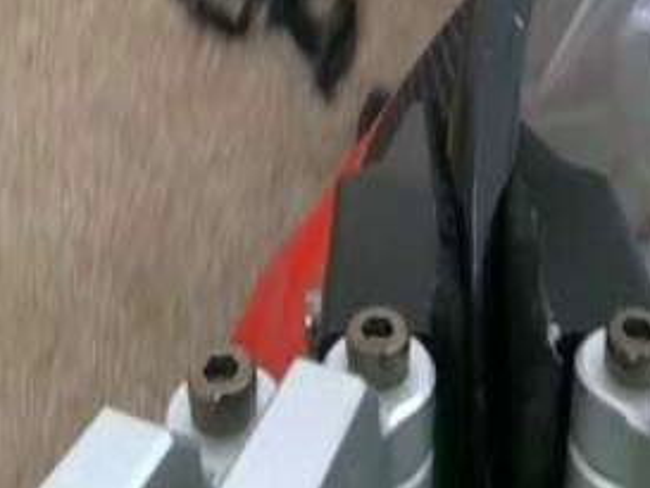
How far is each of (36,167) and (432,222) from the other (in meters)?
0.297

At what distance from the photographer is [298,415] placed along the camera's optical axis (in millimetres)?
78

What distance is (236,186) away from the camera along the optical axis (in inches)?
15.63

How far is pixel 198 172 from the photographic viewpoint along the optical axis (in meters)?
0.391

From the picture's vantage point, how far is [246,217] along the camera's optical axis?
396 millimetres

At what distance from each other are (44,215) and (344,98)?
16.0 centimetres

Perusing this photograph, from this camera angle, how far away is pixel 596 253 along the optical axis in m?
0.100

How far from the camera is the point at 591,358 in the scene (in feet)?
0.289

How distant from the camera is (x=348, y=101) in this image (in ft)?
1.408

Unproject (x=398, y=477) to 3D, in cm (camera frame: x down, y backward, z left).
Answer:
(2.0, -9.0, -0.9)

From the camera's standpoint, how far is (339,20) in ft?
1.422

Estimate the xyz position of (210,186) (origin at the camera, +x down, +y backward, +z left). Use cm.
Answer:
(-2.2, -39.2, 5.4)

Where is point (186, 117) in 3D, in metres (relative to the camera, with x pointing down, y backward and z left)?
(-0.048, -0.394, 0.067)

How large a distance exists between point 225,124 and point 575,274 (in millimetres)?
316

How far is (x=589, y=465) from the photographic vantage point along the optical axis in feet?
0.291
